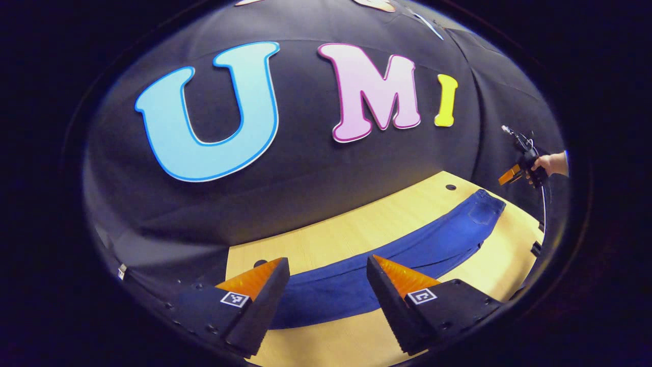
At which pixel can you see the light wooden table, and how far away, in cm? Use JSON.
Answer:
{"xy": [346, 229], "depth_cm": 50.9}

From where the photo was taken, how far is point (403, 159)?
49.0 cm

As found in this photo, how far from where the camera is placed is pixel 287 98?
0.259m

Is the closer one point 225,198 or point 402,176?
point 225,198

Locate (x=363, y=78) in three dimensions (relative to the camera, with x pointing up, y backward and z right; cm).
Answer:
(27.4, -28.4, 8.7)

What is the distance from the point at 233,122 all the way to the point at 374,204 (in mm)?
542

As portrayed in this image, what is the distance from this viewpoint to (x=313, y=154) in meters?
0.354

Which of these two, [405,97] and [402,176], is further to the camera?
[402,176]

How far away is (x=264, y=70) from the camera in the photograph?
0.206m

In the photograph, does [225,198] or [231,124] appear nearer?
[231,124]

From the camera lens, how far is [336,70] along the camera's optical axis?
25.6cm

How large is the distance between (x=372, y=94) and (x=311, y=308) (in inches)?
22.71

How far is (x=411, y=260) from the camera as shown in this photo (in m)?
0.334

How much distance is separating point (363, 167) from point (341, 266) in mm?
309

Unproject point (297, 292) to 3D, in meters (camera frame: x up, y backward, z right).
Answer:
(-0.294, -0.314, -0.068)

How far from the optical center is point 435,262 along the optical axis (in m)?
0.304

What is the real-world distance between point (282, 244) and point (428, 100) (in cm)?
72.9

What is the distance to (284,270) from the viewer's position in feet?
0.411
